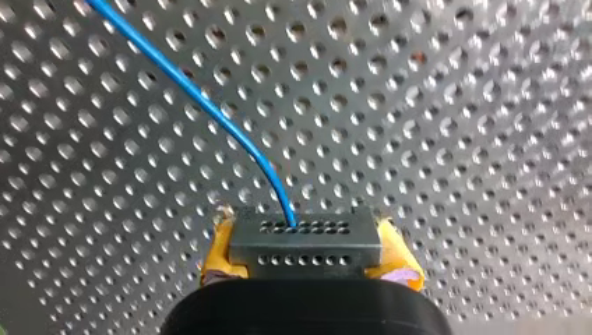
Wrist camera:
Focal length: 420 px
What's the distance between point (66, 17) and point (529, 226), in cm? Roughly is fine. 30 centimetres
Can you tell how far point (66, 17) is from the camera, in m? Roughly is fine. 0.21 metres
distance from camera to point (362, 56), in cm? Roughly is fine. 21 centimetres
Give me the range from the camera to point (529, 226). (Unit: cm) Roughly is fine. 28 centimetres
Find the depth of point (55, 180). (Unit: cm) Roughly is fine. 26 centimetres
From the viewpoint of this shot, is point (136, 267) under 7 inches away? no
